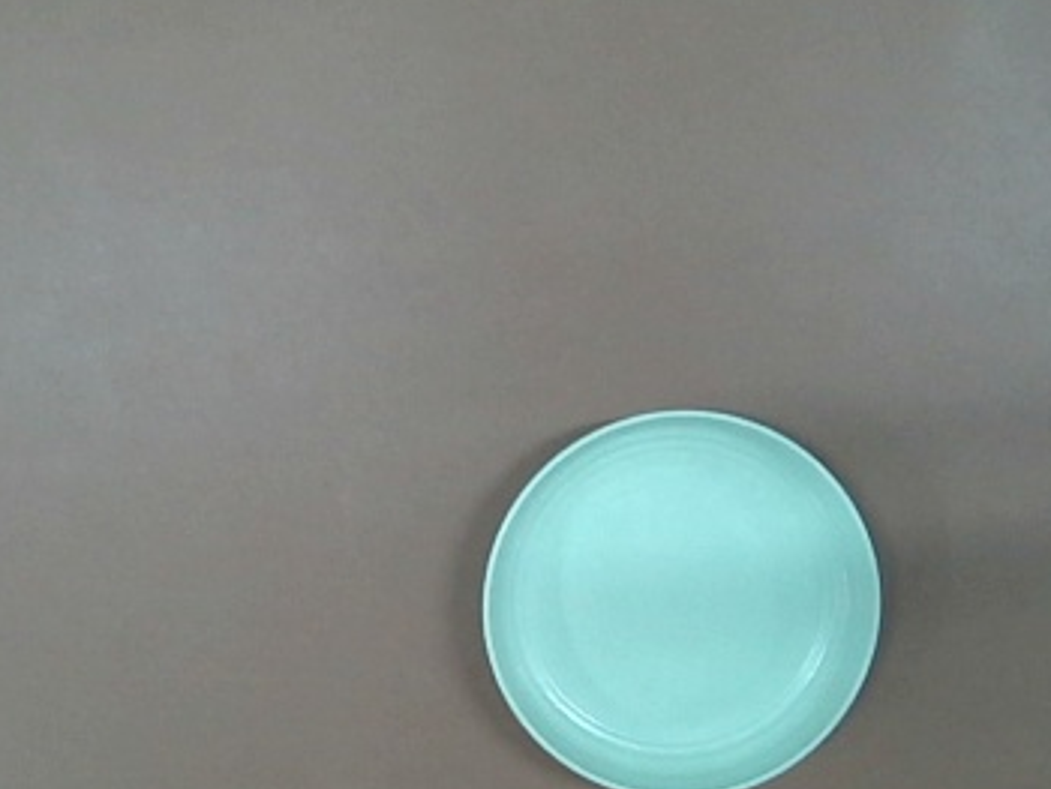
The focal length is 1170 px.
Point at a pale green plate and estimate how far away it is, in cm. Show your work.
Location: (683, 580)
Endpoints: (543, 744), (821, 466)
Size in pixels = √((821 - 543)² + (744 - 466)²) = 393 px
Actual size ≈ 19.8 cm
Distance from the camera = focal length · actual size / size in pixels = 1170 · 19.8 / 393 = 58.9 cm
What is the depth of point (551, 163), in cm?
59.1
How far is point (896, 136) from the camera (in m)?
0.586
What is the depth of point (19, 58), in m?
0.591
